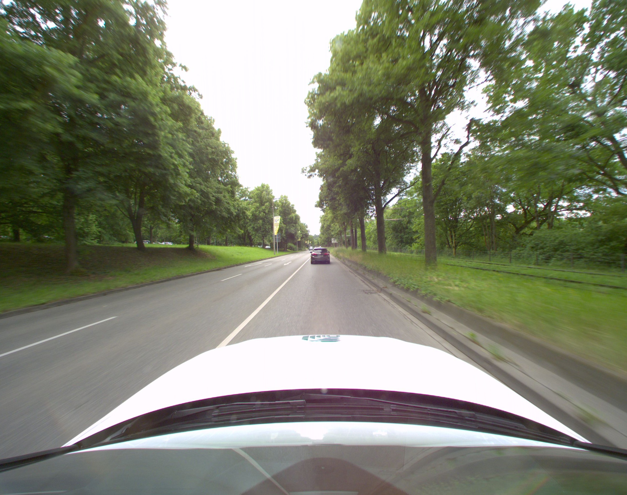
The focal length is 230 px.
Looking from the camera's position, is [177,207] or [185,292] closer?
[185,292]

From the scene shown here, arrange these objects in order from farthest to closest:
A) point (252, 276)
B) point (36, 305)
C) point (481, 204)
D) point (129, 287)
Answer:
point (481, 204)
point (252, 276)
point (129, 287)
point (36, 305)

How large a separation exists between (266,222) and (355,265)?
44782 mm

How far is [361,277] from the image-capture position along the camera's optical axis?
11.6 m

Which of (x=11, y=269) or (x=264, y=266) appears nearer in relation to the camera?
(x=11, y=269)

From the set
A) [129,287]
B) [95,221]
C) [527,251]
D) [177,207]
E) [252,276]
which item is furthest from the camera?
[527,251]

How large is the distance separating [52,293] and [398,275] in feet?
38.4

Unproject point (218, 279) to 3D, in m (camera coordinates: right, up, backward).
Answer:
(-5.18, -1.71, -12.25)

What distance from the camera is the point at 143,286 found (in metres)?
10.7

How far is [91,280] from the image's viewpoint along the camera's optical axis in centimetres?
1057

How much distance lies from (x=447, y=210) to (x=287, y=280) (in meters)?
27.3

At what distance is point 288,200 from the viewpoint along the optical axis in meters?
71.3

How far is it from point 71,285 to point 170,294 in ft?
16.4

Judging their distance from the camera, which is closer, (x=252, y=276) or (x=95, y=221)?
(x=252, y=276)

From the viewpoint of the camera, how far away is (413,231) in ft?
166

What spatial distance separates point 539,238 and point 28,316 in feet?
96.7

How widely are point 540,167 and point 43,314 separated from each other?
12.8 metres

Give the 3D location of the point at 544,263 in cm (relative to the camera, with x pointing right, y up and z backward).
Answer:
(1693, -126, -1750)

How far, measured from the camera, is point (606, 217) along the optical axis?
14.7m

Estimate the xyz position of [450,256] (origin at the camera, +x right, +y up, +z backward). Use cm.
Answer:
(1699, -129, -3004)

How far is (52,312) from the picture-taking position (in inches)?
252

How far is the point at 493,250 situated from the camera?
25.5 m

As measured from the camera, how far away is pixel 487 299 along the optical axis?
3762 mm
